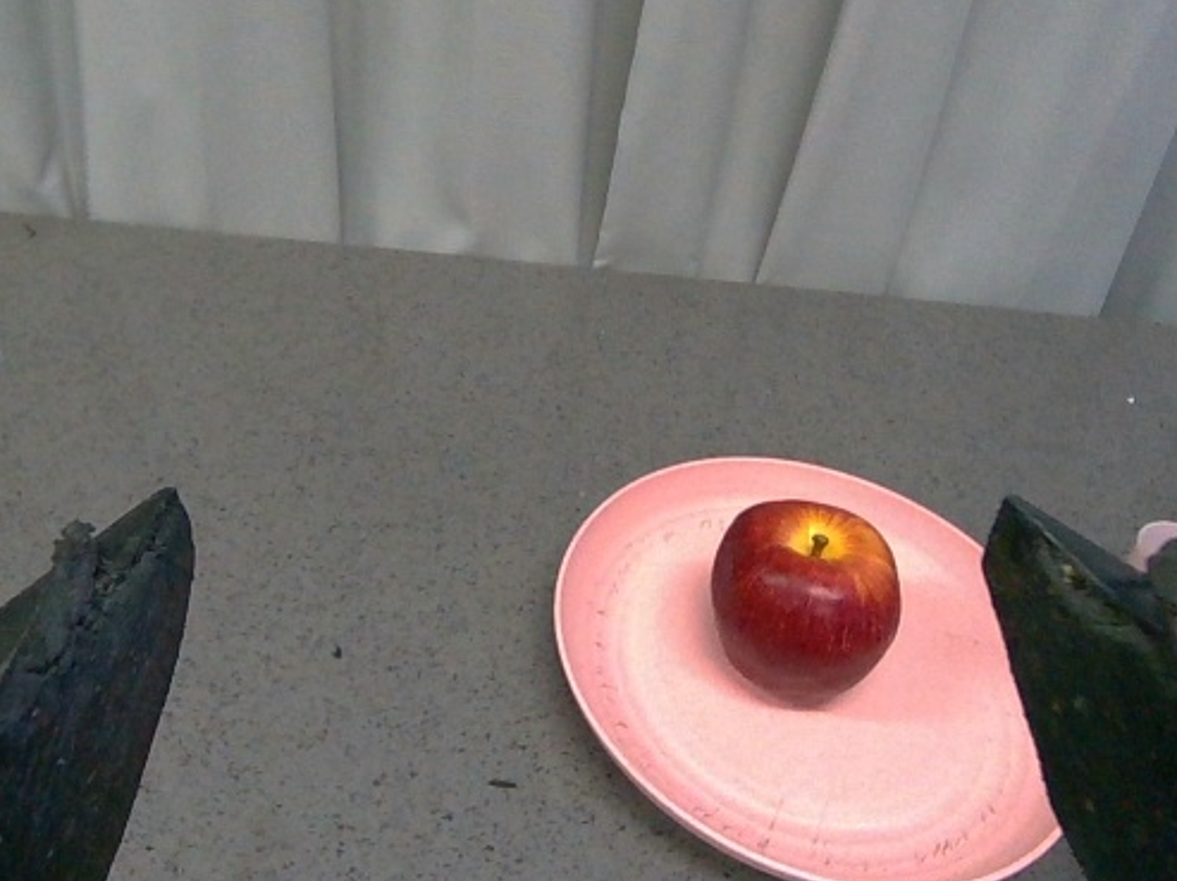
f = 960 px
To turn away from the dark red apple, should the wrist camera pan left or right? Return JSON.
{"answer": "left"}
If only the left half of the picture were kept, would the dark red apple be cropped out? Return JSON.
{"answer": "yes"}
